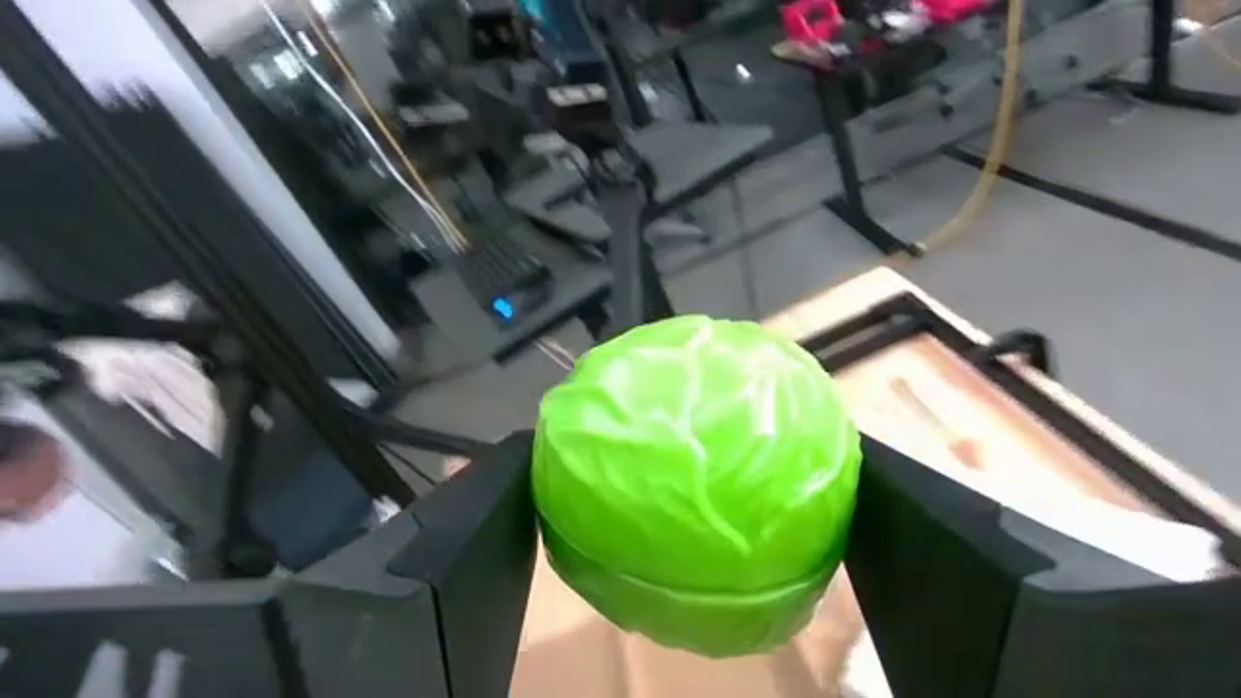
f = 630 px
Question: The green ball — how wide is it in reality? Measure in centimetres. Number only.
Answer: 4.6

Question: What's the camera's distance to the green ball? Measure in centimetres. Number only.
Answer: 8.2

